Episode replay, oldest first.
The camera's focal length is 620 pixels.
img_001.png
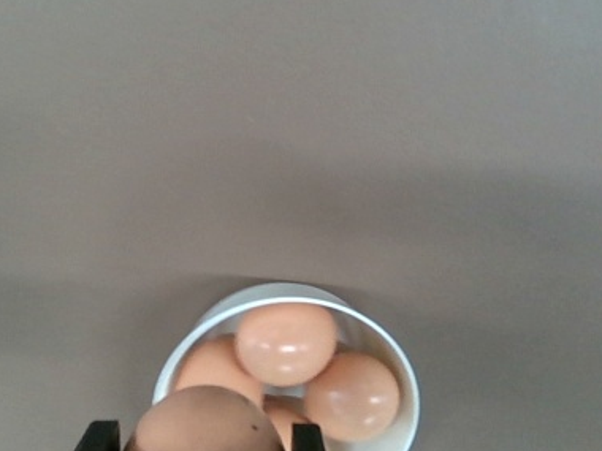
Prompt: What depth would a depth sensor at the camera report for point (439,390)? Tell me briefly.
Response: Maybe 0.329 m.

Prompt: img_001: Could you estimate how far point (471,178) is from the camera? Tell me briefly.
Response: Approximately 0.294 m.

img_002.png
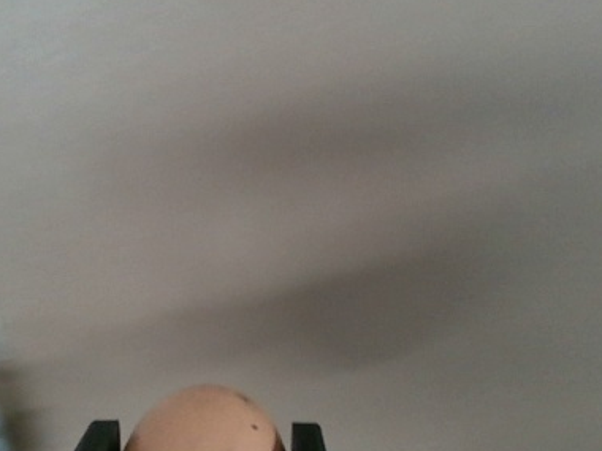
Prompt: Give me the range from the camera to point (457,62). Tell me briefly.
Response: About 0.248 m from the camera.

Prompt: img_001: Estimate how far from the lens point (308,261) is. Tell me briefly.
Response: Around 0.298 m.

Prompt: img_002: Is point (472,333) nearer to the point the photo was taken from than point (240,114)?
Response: no

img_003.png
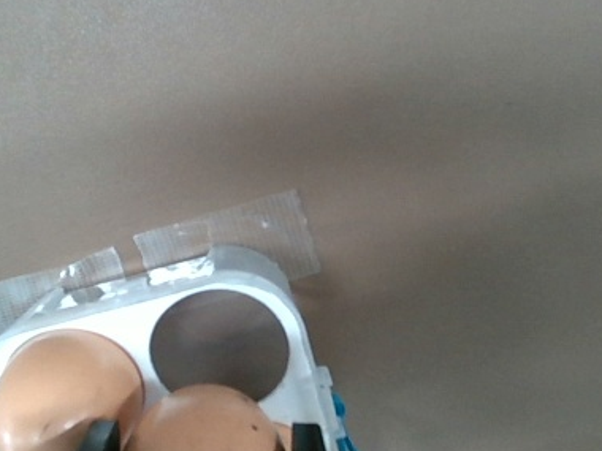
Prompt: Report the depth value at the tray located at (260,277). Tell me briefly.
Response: Around 0.179 m.

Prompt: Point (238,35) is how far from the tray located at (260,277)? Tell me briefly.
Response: About 0.074 m.

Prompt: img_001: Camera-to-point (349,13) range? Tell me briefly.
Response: Around 0.265 m.

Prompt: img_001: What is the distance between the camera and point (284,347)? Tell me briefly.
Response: Approximately 0.261 m.

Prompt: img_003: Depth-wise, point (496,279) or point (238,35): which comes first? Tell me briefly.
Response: Point (238,35) is in front.

